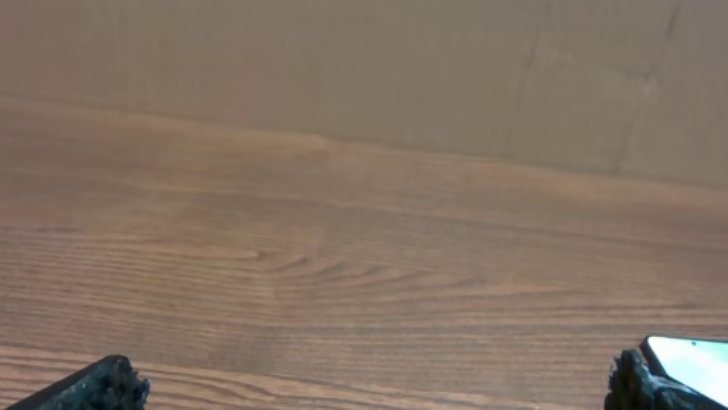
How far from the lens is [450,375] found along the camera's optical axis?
31.4cm

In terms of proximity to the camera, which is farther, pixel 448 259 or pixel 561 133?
pixel 561 133

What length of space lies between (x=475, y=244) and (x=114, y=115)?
18.13 inches

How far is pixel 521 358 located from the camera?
0.33 m

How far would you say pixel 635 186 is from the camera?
0.60 m

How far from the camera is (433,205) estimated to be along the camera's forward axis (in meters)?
0.50

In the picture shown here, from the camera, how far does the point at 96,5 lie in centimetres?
58.0

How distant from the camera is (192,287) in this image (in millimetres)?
361

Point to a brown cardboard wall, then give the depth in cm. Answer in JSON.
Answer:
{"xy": [351, 40], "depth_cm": 57.6}

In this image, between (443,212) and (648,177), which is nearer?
(443,212)

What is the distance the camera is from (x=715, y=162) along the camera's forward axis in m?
0.61

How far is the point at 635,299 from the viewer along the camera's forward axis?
0.40 m

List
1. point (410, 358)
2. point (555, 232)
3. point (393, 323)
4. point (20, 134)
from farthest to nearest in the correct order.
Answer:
point (20, 134)
point (555, 232)
point (393, 323)
point (410, 358)

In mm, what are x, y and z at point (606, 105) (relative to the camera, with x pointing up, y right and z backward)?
(120, 295, -589)

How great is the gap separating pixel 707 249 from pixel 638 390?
499 mm

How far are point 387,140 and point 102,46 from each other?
0.36 metres

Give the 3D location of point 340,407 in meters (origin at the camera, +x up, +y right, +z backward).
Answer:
(-0.117, -0.013, -0.285)

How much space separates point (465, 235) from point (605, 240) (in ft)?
0.47
